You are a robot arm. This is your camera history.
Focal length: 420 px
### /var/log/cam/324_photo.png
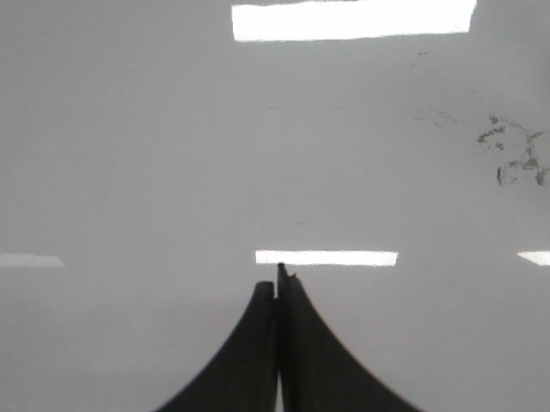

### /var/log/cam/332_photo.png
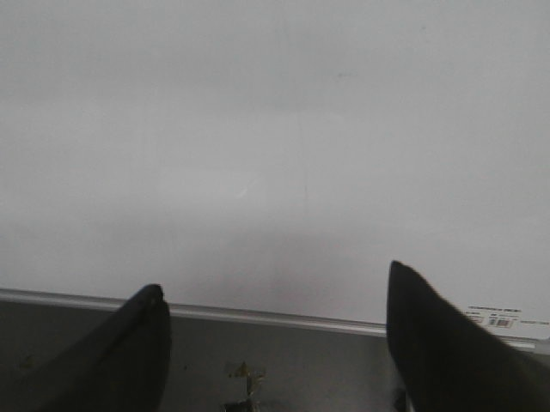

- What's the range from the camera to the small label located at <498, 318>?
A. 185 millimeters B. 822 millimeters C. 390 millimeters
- C.
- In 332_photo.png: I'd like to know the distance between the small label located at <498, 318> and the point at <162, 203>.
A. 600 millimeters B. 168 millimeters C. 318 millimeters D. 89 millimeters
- C.
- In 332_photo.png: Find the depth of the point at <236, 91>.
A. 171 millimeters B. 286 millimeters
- B.
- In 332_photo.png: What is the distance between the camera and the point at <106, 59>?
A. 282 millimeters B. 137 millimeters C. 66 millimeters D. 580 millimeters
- A.
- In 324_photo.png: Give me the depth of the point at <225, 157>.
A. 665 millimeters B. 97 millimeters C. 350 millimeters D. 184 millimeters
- C.
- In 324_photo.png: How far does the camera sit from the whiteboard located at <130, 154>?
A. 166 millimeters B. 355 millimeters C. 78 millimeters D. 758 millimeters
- B.
